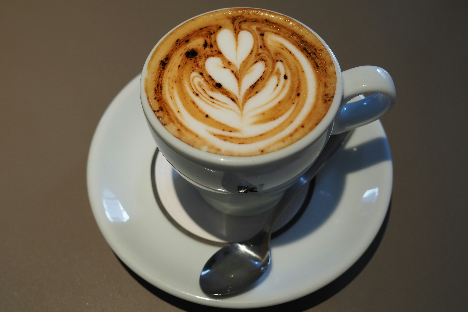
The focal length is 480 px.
camera to the metal spoon distance pls
Give it in millimetres. -> 239
need width of the white saucer at x=185, y=255
Give it in millimetres. -> 149
Teleop here, how wide is the white ceramic cup so I can set the jaws (millimetres)? -> 97
